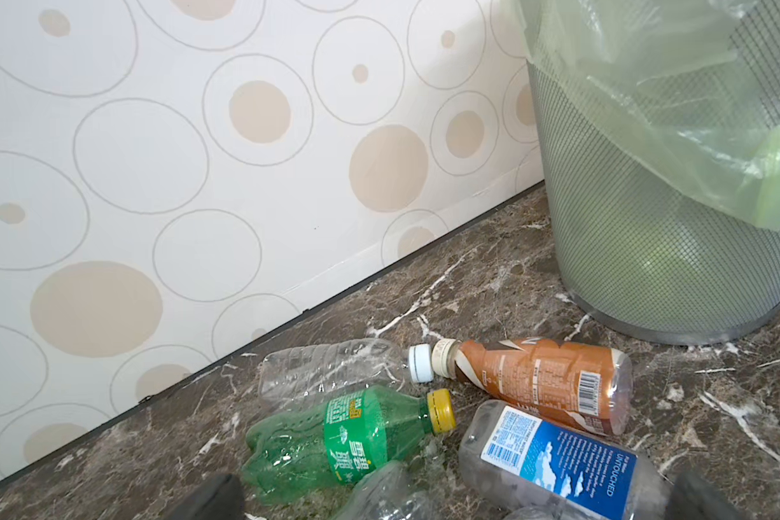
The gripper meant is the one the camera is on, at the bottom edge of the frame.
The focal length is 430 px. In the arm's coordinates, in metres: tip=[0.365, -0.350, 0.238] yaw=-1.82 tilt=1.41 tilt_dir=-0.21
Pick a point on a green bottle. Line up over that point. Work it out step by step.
Green bottle: pixel (317, 449)
Going straight down, the gripper lands: below the image
Offset right in the image ≈ -0.135 m
Offset up in the image ≈ 0.131 m
Image right, in the arm's axes = (cos(yaw), sin(yaw)) = (cos(-1.82), sin(-1.82)) = (-0.247, -0.969)
Image up, in the arm's axes = (-sin(yaw), cos(yaw)) = (0.969, -0.247)
Move = offset right × image right + offset up × image up = -0.135 × (-0.247, -0.969) + 0.131 × (0.969, -0.247) = (0.160, 0.098) m
Goal = tip + move = (0.365, -0.350) + (0.160, 0.098) = (0.525, -0.252) m
Distance to move = √(0.160² + 0.098²) = 0.188 m
Lined up to begin with (within 0.02 m)? 0.188 ≥ 0.02, so no
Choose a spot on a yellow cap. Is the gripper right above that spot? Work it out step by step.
Yellow cap: pixel (440, 398)
Going straight down, the gripper lands: below the image
Offset right in the image ≈ -0.044 m
Offset up in the image ≈ 0.162 m
Image right, in the arm's axes = (cos(yaw), sin(yaw)) = (cos(-1.82), sin(-1.82)) = (-0.247, -0.969)
Image up, in the arm's axes = (-sin(yaw), cos(yaw)) = (0.969, -0.247)
Move = offset right × image right + offset up × image up = -0.044 × (-0.247, -0.969) + 0.162 × (0.969, -0.247) = (0.168, 0.003) m
Goal = tip + move = (0.365, -0.350) + (0.168, 0.003) = (0.533, -0.347) m
Distance to move = √(0.168² + 0.003²) = 0.168 m
Lined up (within 0.02 m)? 0.168 ≥ 0.02, so no
